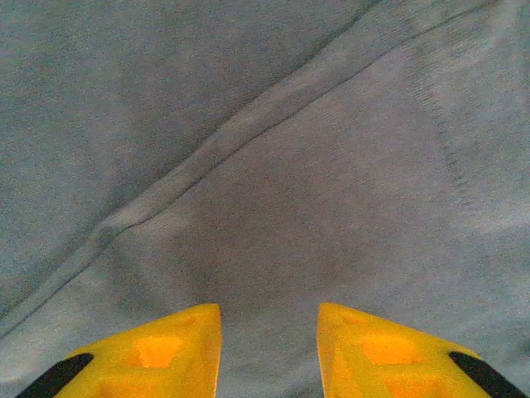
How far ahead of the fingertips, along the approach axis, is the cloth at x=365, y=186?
Approx. 17 millimeters
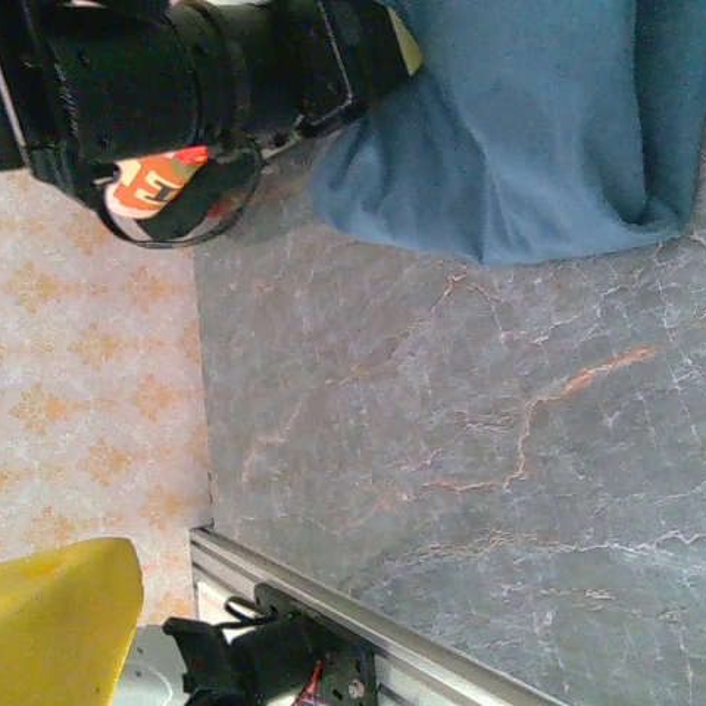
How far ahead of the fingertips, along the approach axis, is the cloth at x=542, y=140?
Approx. 196 millimeters
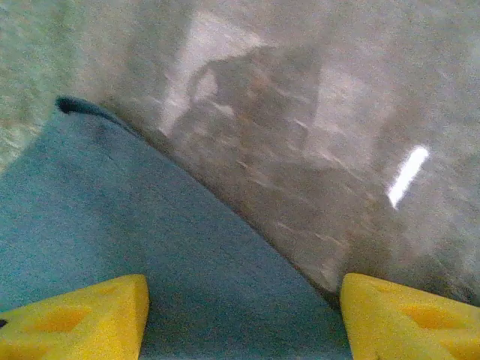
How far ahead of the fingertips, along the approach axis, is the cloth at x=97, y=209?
Approx. 8 millimeters
